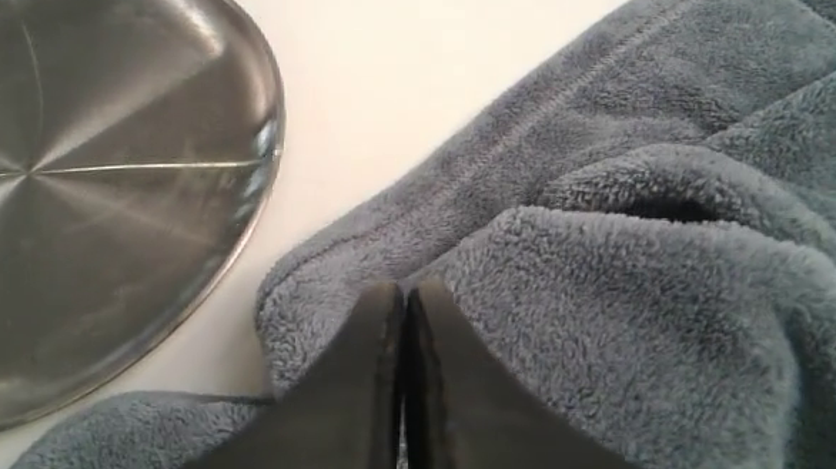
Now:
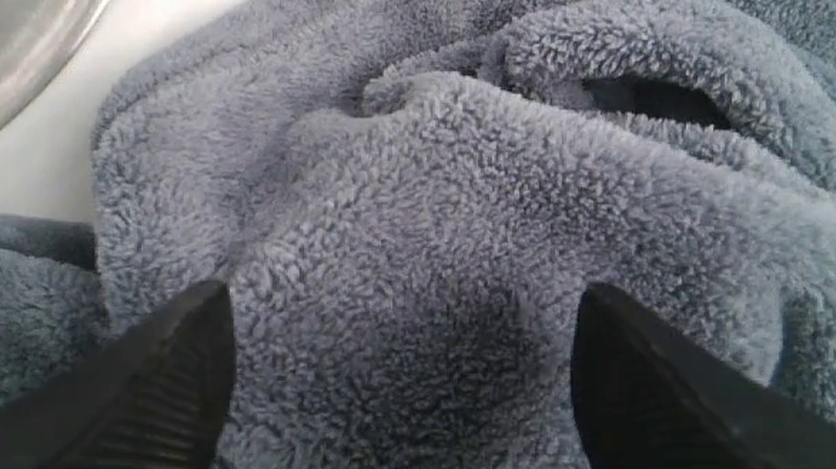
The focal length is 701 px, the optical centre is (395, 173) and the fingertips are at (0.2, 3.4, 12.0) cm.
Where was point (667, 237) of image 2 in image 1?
[678, 276]
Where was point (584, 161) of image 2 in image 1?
[610, 237]
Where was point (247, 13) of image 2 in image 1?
[356, 215]
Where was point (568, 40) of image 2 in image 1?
[590, 183]
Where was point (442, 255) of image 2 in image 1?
[523, 318]
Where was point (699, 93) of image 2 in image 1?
[692, 202]
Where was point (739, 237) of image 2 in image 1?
[727, 266]
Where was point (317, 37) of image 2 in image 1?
[407, 227]
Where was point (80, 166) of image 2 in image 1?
[236, 350]
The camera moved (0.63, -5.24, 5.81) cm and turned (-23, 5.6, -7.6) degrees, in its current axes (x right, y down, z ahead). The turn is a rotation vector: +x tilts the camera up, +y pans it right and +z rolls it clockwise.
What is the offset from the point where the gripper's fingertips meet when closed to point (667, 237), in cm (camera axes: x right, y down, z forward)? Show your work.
Same point in image 1: (678, 276)
Lens distortion: small
Without the rotation = (678, 276) rotated by (23, -5.6, 7.6) degrees = (607, 24)
Shift in y = 24 − 237 = -213 px
Pixels from centre = 24 − 173 = -149 px
Depth = (focal length × move down − pixels from centre × move ahead) / shift = (701 × (-5.24) − (-149) × 5.81) / (-213) = (-3673.24 − (-865.69)) / (-213) = -2807.55 / (-213) = 13.2 cm
Right of the camera = (x − centre x) × depth / focal length = (667 − 395) × 13.2 / 701 = 5.1 cm
Down from the camera = (y − centre y) × depth / focal length = (237 − 173) × 13.2 / 701 = 1.2 cm
From the fingertips = (right, down, depth) − fingertips = (5.1, 1.2, 13.2) − (0.2, 3.4, 12.0) = (4.9, -2.2, 1.2) cm
Would closing now pinch that exact spot? no
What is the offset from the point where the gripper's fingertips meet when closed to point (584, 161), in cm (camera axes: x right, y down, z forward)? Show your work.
Same point in image 1: (610, 237)
Lens distortion: small
Without the rotation = (610, 237) rotated by (23, -5.6, 7.6) degrees = (552, -25)
Shift in y = -25 − 161 = -186 px
Pixels from centre = -25 − 173 = -198 px
Depth = (focal length × move down − pixels from centre × move ahead) / shift = (701 × (-5.24) − (-198) × 5.81) / (-186) = (-3673.24 − (-1150.38)) / (-186) = -2522.86 / (-186) = 13.6 cm
Right of the camera = (x − centre x) × depth / focal length = (584 − 395) × 13.6 / 701 = 3.7 cm
Down from the camera = (y − centre y) × depth / focal length = (161 − 173) × 13.6 / 701 = -0.2 cm
From the fingertips = (right, down, depth) − fingertips = (3.7, -0.2, 13.6) − (0.2, 3.4, 12.0) = (3.5, -3.6, 1.6) cm
Would closing now pinch that exact spot? no
